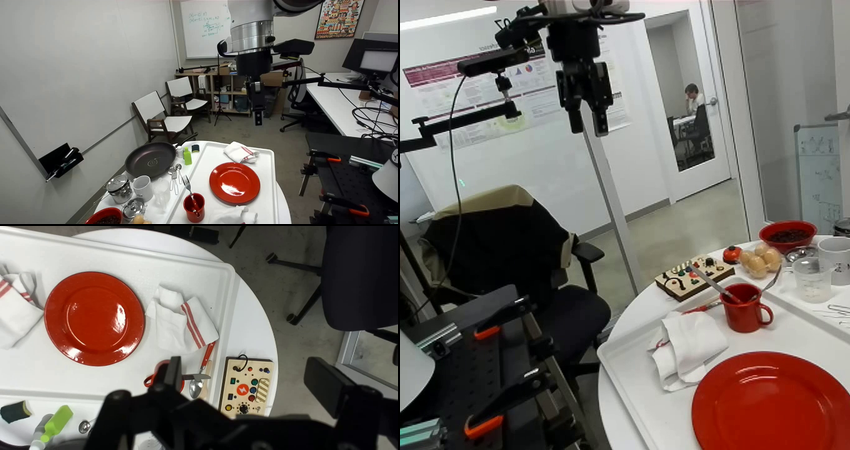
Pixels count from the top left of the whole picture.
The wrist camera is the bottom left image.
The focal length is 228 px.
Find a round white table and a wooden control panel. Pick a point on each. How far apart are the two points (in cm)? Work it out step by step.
Round white table: at (253, 328), depth ≈ 68.8 cm
Wooden control panel: at (245, 377), depth ≈ 68.7 cm
Offset in the image plane ≈ 14.7 cm
Depth offset = 68.8 - 68.7 = 0.1 cm
Total distance = √(offset in the image plane² + depth offset²) = √(14.7² + 0.1²) = 14.7 cm
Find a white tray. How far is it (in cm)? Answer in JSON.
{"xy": [199, 273], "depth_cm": 63.4}
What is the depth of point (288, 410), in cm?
161.5
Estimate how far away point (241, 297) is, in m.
0.66
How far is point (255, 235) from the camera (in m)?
1.29
